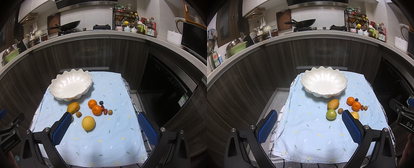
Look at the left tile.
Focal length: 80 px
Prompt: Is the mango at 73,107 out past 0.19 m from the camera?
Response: Yes

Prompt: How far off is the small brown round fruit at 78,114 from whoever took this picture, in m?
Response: Roughly 0.340 m from the viewpoint.

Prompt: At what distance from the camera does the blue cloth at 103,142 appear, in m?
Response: Roughly 0.262 m from the viewpoint.

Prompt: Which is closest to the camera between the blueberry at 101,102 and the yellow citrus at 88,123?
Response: The yellow citrus is in front.

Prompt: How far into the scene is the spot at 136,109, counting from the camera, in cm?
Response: 38.1 cm from the camera.

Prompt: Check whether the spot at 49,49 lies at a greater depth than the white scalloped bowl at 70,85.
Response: Yes

